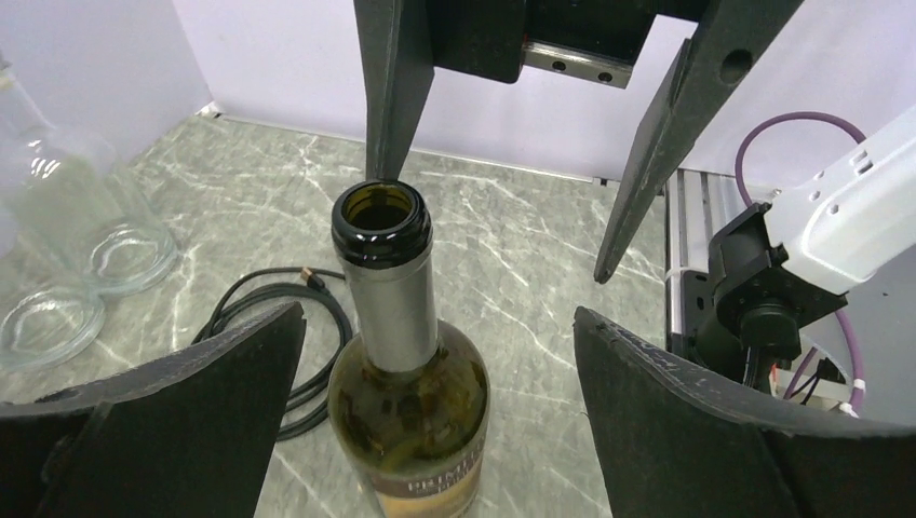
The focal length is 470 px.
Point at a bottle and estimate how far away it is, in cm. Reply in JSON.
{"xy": [71, 196], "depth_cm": 41.1}
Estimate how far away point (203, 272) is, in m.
0.499
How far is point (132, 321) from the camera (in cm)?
45.6
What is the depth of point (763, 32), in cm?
12.8
